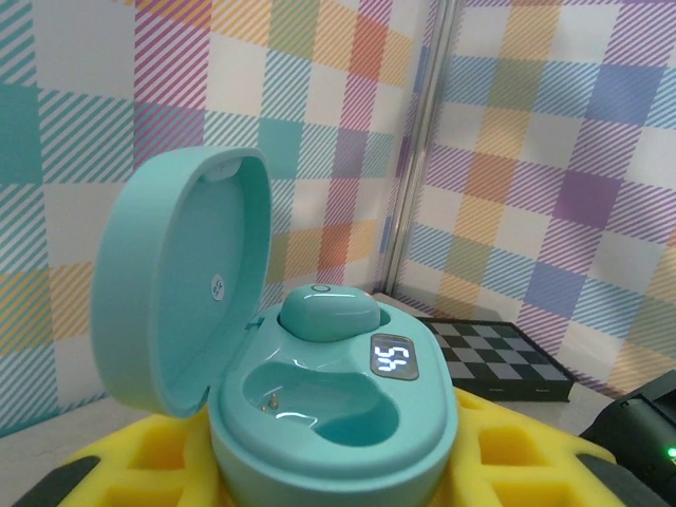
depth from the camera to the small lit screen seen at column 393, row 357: 2.9 inches
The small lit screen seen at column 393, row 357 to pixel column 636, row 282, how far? 31.7 inches
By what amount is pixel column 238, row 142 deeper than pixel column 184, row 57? 3.6 inches
